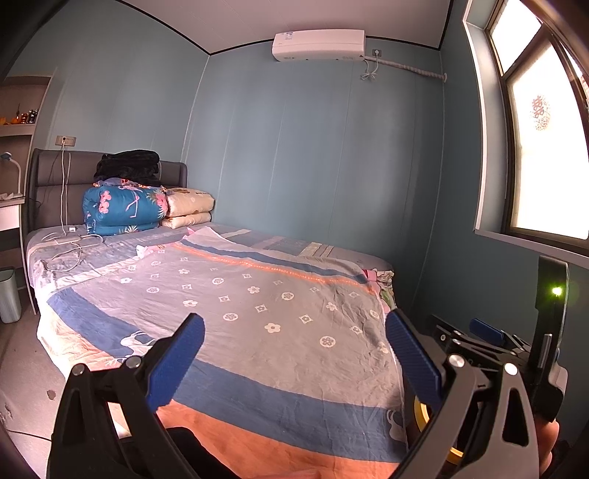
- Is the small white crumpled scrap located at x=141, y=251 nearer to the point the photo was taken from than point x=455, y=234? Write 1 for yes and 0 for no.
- 1
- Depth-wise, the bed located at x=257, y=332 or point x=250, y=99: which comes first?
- the bed located at x=257, y=332
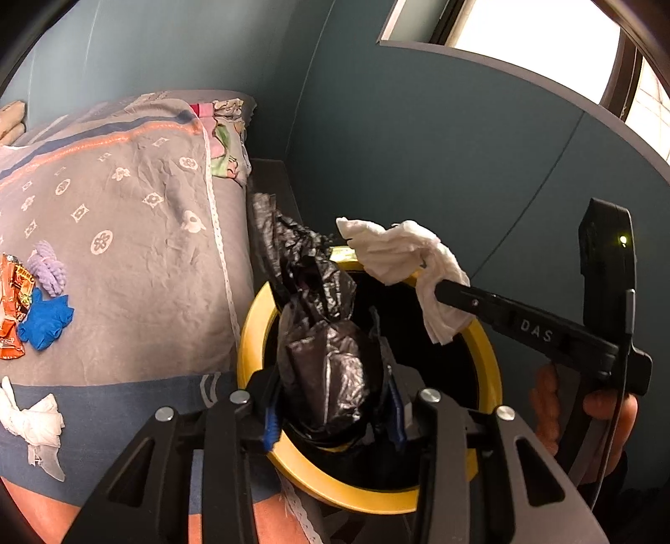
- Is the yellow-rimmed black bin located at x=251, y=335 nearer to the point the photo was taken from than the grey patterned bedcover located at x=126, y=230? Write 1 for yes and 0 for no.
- 1
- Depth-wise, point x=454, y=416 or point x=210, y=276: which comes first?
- point x=454, y=416
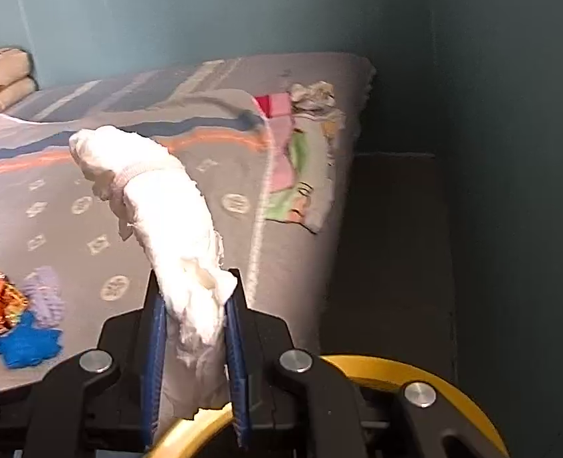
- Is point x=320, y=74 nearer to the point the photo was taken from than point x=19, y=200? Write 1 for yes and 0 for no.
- 0
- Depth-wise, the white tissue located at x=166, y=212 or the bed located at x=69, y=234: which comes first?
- the white tissue
